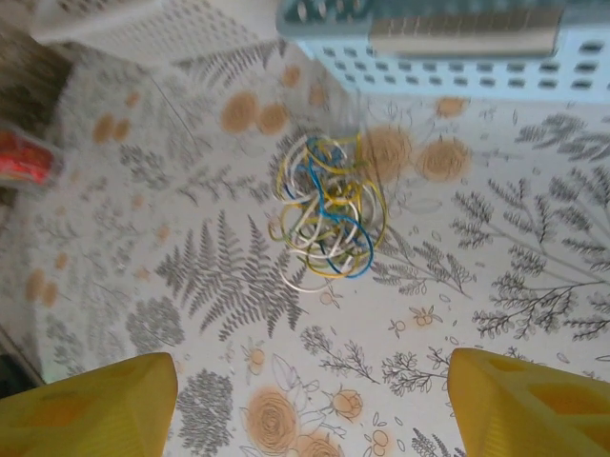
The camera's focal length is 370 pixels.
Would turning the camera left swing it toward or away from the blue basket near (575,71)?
Away from.
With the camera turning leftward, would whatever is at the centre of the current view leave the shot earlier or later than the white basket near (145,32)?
Earlier.
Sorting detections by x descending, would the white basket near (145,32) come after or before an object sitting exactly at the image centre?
After.
